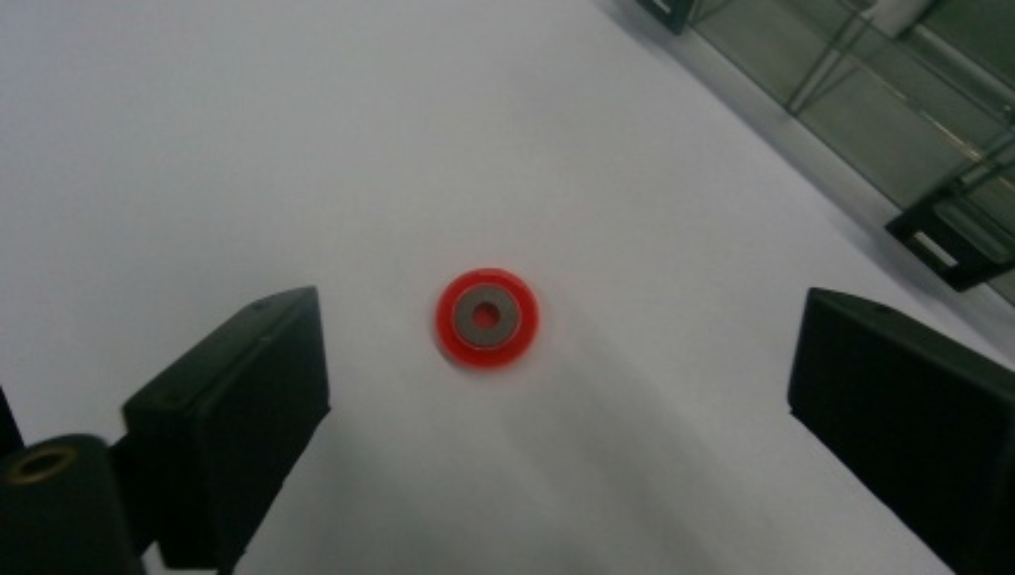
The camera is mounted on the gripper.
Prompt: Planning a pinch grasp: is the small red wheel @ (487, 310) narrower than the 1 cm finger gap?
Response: No

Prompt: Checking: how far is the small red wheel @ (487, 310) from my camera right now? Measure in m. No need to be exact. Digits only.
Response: 0.15

